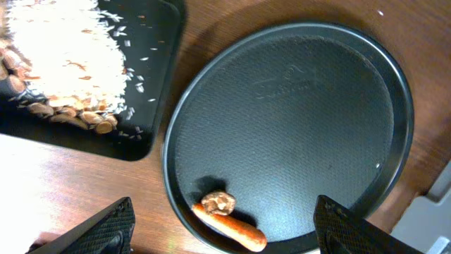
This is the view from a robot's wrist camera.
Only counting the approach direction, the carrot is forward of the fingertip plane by 16.4 centimeters.
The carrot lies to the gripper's right.
